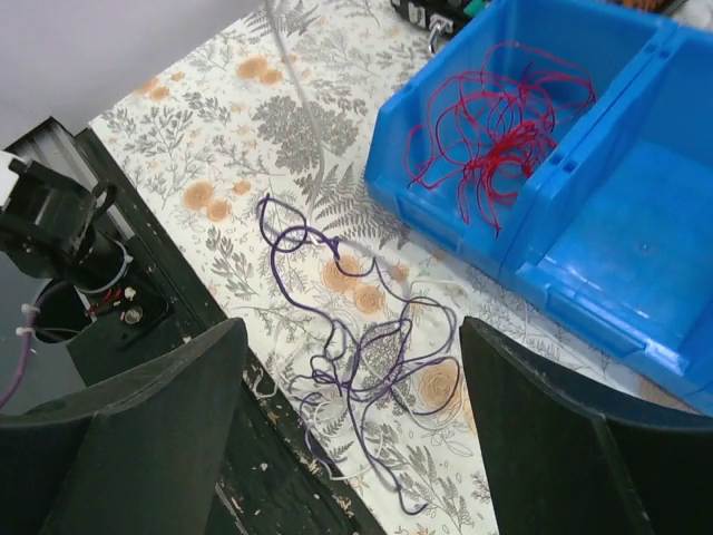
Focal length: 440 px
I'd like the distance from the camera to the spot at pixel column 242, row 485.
36.6 centimeters
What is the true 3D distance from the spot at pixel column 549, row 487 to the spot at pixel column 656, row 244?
38.4 centimeters
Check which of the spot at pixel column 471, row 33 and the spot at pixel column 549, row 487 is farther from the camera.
the spot at pixel column 471, row 33
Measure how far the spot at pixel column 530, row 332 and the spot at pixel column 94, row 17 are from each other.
69.2 centimeters
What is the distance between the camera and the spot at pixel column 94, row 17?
60.0 centimeters
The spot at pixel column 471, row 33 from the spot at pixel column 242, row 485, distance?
44.5 centimeters
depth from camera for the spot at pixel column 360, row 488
34.5 centimeters
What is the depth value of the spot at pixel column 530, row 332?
37.4 centimeters
